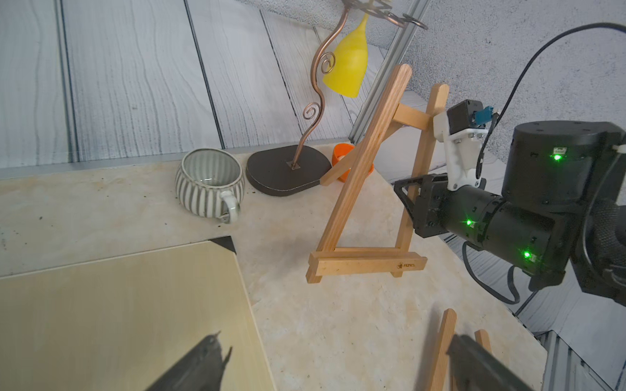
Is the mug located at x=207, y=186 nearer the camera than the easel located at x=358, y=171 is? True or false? false
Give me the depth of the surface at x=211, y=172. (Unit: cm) I'd estimate 41.2 centimeters.
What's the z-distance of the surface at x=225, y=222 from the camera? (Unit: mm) It's 393 millimeters away.
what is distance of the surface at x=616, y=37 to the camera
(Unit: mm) Roughly 395 millimeters from the viewpoint.
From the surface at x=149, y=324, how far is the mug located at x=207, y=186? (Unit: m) 0.171 meters or so.
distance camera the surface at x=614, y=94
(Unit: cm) Close to 40.7 centimeters.
